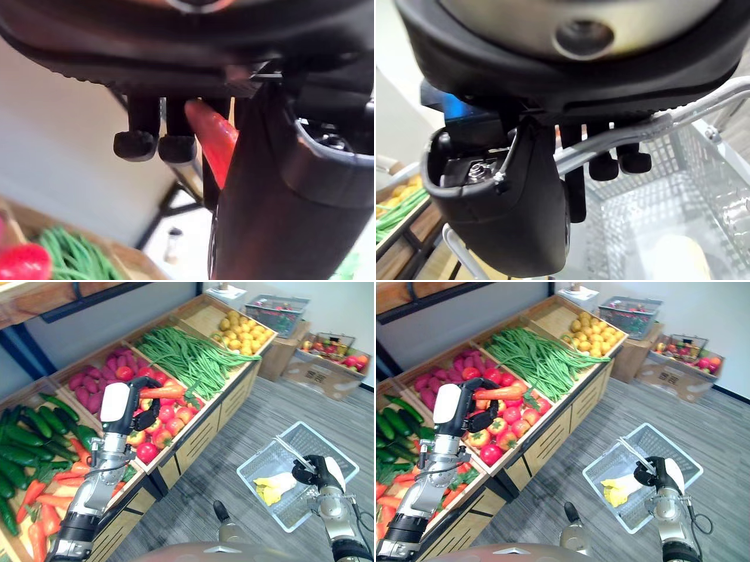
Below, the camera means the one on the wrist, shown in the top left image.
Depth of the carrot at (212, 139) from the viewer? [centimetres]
Its depth is about 9.3 cm.
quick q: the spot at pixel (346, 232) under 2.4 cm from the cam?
no
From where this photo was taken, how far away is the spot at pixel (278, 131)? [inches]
1.9 in.
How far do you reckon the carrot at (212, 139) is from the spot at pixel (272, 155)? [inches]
About 1.7 in apart.
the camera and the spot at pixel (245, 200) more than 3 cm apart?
yes
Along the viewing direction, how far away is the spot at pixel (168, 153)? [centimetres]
I'd estimate 14.4 cm.
